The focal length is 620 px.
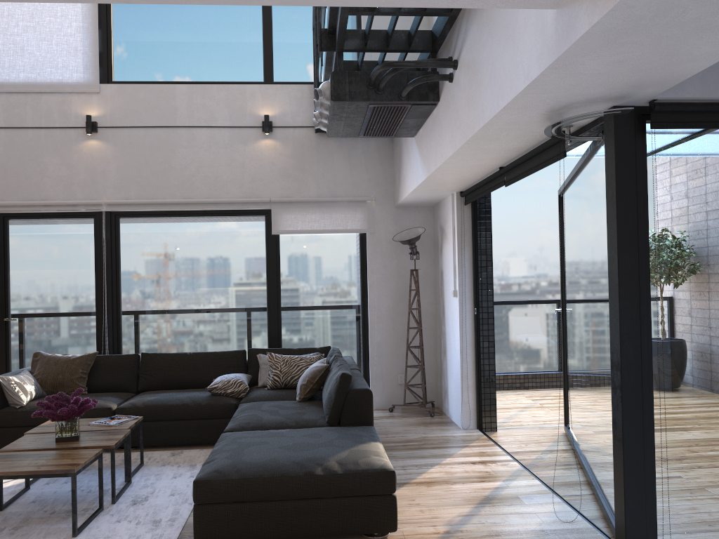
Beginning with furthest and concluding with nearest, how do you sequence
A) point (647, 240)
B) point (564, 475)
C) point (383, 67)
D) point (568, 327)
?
1. point (568, 327)
2. point (564, 475)
3. point (383, 67)
4. point (647, 240)

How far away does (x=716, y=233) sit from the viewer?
2.89 meters

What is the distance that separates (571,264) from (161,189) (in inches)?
154

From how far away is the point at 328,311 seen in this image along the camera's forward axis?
6.36 meters

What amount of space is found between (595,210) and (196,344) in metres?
4.15

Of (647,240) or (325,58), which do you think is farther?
(325,58)

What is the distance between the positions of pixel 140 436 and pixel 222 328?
192cm

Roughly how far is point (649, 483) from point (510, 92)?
1.86 metres

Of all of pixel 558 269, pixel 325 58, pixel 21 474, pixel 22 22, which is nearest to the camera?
pixel 21 474

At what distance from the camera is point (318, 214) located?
6265 millimetres

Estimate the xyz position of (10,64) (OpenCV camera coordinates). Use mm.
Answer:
(-3382, -2085, 6040)

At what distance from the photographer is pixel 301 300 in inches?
249

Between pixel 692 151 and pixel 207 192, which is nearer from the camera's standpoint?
pixel 692 151

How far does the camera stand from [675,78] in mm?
2449

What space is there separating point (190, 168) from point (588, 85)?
450 cm

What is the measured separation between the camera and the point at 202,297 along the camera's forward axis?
20.5 feet

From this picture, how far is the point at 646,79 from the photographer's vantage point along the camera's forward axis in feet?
8.06

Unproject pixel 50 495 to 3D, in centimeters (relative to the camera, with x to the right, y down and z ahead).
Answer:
(-191, 134, 385)

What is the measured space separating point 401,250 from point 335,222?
2.38 ft

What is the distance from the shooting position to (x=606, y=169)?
2.90 metres

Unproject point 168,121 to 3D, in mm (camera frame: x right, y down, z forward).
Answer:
(-1895, -1559, 6167)

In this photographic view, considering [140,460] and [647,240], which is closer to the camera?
[647,240]

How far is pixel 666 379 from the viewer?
2.86m
